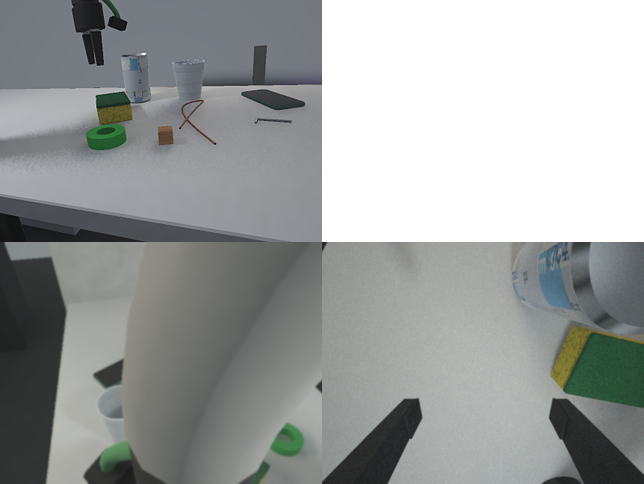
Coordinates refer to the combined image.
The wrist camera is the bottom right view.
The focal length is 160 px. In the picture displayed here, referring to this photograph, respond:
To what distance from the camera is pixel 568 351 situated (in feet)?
0.589

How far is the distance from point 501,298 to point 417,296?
89 mm

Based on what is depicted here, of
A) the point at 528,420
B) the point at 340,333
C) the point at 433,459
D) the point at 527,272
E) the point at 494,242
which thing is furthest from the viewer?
the point at 433,459

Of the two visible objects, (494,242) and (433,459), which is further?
(433,459)

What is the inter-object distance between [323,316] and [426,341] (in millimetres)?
113

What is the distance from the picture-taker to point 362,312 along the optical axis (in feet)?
0.573

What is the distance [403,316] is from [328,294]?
0.077 metres

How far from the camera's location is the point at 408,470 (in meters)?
0.281

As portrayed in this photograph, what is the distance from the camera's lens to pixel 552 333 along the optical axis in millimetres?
187

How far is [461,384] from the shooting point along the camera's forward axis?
0.213 m

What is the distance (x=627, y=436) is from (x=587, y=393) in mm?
168

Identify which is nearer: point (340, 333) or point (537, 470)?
point (340, 333)

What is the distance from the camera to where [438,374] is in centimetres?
20.6

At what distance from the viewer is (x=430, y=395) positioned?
8.63 inches

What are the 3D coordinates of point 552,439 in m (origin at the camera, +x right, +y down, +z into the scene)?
(0.111, 0.121, 0.256)

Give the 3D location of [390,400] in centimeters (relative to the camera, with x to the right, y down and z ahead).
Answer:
(-12.8, 5.2, 22.2)

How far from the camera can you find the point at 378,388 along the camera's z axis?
0.214m
